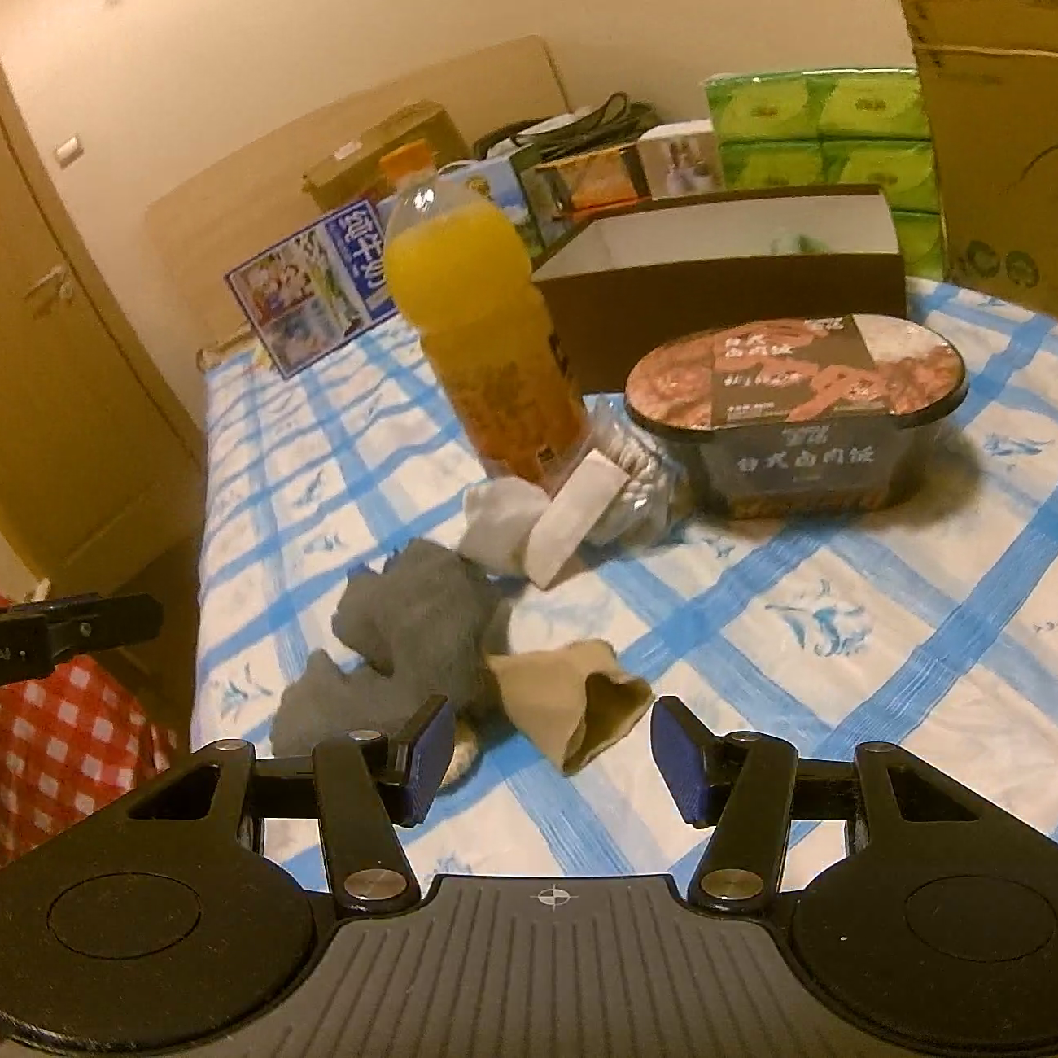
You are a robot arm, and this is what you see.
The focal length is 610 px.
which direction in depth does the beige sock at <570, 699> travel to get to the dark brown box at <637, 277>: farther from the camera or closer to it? Farther.
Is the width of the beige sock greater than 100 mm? No.
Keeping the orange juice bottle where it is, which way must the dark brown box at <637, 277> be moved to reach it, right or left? Left.
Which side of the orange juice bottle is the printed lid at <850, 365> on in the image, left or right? Right.
